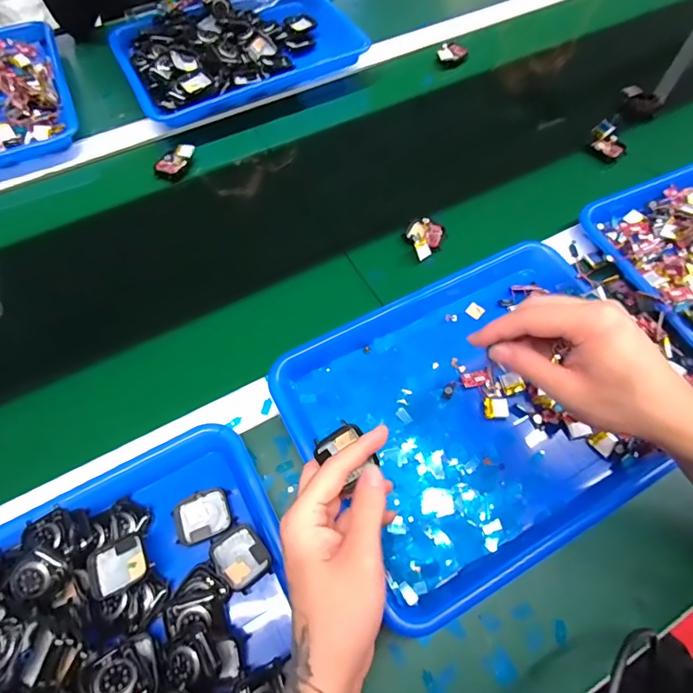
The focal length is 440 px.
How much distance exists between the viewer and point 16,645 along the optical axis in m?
0.278

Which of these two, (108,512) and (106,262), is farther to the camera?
(106,262)

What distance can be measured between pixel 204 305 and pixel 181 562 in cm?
75.0

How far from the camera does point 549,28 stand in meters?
1.095

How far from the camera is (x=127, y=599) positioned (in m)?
0.321

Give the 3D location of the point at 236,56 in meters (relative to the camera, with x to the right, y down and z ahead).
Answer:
(-0.151, -0.398, 0.599)

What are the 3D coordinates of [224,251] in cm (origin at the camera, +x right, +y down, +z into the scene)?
(-28.9, -22.6, 103.5)

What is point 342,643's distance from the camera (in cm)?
23.3

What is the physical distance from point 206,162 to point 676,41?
46.33 inches

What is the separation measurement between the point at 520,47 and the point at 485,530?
128.9 centimetres

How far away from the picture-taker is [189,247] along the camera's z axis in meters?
0.990

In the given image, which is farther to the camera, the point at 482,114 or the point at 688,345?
the point at 482,114

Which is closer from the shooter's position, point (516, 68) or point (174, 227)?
point (174, 227)

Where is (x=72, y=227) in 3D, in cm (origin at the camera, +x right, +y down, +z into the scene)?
(-52.8, -22.9, 84.0)

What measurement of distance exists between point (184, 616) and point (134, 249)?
80.3 centimetres

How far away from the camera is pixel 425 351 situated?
17.10 inches

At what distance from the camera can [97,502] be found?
1.171ft

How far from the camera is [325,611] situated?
9.31 inches

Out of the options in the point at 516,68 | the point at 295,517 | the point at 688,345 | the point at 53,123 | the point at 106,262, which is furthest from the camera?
the point at 516,68

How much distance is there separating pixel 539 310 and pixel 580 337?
31 mm

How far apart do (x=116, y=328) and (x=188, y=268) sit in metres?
0.206

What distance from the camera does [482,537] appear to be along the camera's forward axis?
35.5cm

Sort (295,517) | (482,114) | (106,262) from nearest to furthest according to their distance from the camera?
1. (295,517)
2. (106,262)
3. (482,114)
